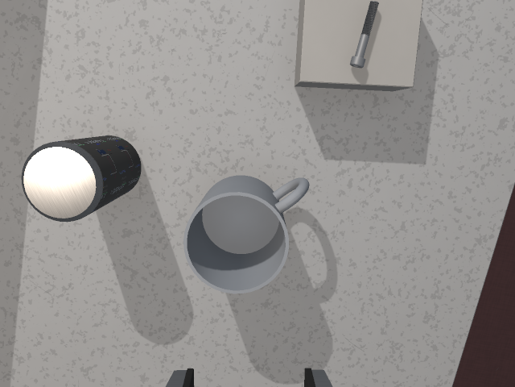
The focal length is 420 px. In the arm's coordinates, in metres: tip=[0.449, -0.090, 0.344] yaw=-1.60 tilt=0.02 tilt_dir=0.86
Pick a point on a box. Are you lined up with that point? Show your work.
Box: at (339, 39)
Going straight down, the gripper lands at: (255, 186)
Offset right in the image ≈ 0.075 m
Offset up in the image ≈ 0.143 m
Image right, in the arm's axes = (cos(yaw), sin(yaw)) = (cos(-1.60), sin(-1.60)) = (-0.029, -1.000)
Image up, in the arm's axes = (-sin(yaw), cos(yaw)) = (1.000, -0.029)
Move = offset right · image right + offset up · image up = 0.075 · (-0.029, -1.000) + 0.143 · (1.000, -0.029) = (0.141, -0.079) m
New position = tip + move = (0.449, -0.090) + (0.141, -0.079) = (0.590, -0.169) m
Length of the move = √(0.141² + (-0.079)²) = 0.162 m
Lined up (within 0.02 m)? 0.162 ≥ 0.02, so no
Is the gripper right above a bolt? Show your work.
Bolt: at (364, 36)
Going straight down, the gripper lands at: (255, 186)
Offset right in the image ≈ 0.095 m
Offset up in the image ≈ 0.144 m
Image right, in the arm's axes = (cos(yaw), sin(yaw)) = (cos(-1.60), sin(-1.60)) = (-0.029, -1.000)
Image up, in the arm's axes = (-sin(yaw), cos(yaw)) = (1.000, -0.029)
Move = offset right · image right + offset up · image up = 0.095 · (-0.029, -1.000) + 0.144 · (1.000, -0.029) = (0.141, -0.099) m
New position = tip + move = (0.449, -0.090) + (0.141, -0.099) = (0.590, -0.189) m
Length of the move = √(0.141² + (-0.099)²) = 0.172 m
Lined up (within 0.02 m)? 0.172 ≥ 0.02, so no
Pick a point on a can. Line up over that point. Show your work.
Can: at (79, 176)
Going straight down, the gripper lands at: (255, 186)
Offset right in the image ≈ -0.141 m
Offset up in the image ≈ 0.027 m
Image right, in the arm's axes = (cos(yaw), sin(yaw)) = (cos(-1.60), sin(-1.60)) = (-0.029, -1.000)
Image up, in the arm's axes = (-sin(yaw), cos(yaw)) = (1.000, -0.029)
Move = offset right · image right + offset up · image up = -0.141 · (-0.029, -1.000) + 0.027 · (1.000, -0.029) = (0.031, 0.140) m
New position = tip + move = (0.449, -0.090) + (0.031, 0.140) = (0.480, 0.050) m
Length of the move = √(0.031² + 0.140²) = 0.143 m
Lined up already (within 0.02 m)? 0.143 ≥ 0.02, so no
